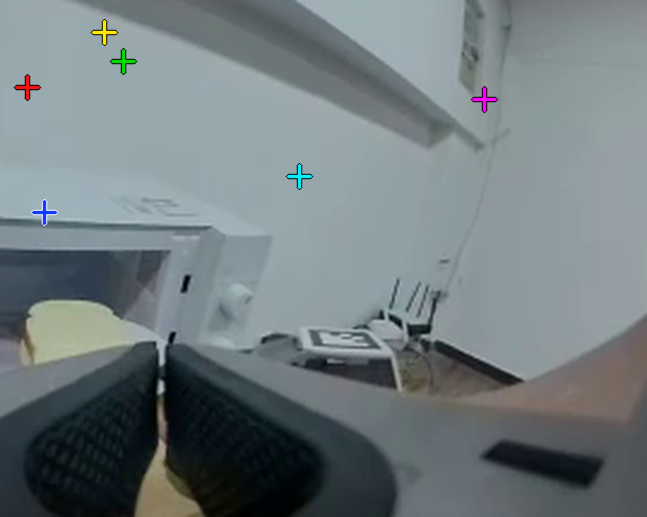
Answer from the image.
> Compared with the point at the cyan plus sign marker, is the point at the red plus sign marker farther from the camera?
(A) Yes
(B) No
(B)
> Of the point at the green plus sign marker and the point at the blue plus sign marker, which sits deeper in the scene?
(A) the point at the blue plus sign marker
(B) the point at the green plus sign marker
(B)
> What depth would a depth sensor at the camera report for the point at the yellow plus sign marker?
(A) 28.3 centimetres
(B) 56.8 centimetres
(B)
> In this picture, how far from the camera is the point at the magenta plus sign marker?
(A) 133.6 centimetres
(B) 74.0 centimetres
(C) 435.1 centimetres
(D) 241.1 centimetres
(D)
